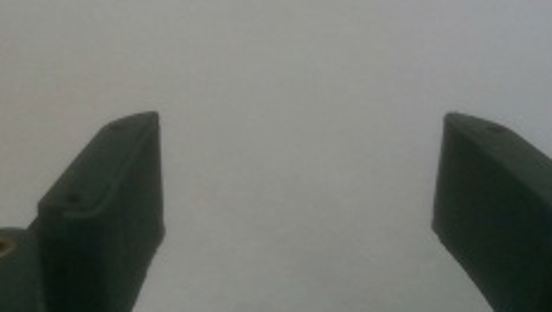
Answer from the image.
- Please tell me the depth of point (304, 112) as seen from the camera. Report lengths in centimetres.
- 22.6 centimetres.
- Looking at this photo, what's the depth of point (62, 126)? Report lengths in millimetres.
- 232 millimetres.
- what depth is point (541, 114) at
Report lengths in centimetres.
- 21.5 centimetres.
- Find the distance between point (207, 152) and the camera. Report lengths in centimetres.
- 21.7 centimetres.
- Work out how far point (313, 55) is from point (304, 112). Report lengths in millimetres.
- 37 millimetres.
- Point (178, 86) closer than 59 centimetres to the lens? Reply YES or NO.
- YES.
